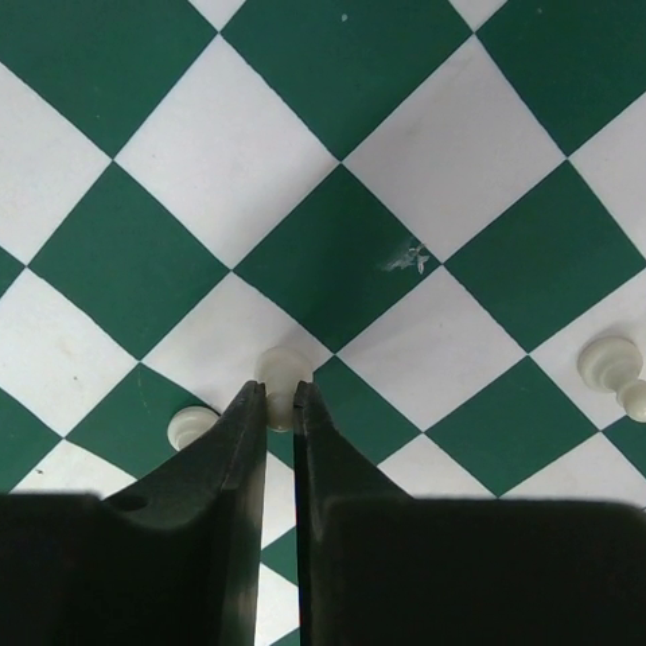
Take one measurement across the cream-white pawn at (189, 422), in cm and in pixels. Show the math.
Real size ≈ 1.4 cm
Edges: (169, 439), (208, 409)
Size in pixels = √((208 − 169)² + (439 − 409)²) = 49 px
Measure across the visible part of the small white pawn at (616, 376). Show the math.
Real size ≈ 2.4 cm
Edges: (598, 339), (639, 421)
Size in pixels = √((639 − 598)² + (421 − 339)²) = 92 px
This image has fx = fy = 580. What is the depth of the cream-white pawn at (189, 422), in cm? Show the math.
Depth = focal length × real size ÷ size in pixels = 580 × 1.4 ÷ 49 = 16.6 cm
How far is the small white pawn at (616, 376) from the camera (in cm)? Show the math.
Depth = focal length × real size ÷ size in pixels = 580 × 2.4 ÷ 92 = 15.1 cm
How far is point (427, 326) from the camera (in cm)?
15.2
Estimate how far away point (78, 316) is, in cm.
15.1
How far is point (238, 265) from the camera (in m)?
0.143
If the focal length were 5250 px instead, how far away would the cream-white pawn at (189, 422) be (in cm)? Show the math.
Depth = focal length × real size ÷ size in pixels = 5250 × 1.4 ÷ 49 = 150.0 cm
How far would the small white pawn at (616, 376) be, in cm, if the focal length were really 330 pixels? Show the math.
Depth = focal length × real size ÷ size in pixels = 330 × 2.4 ÷ 92 = 8.6 cm
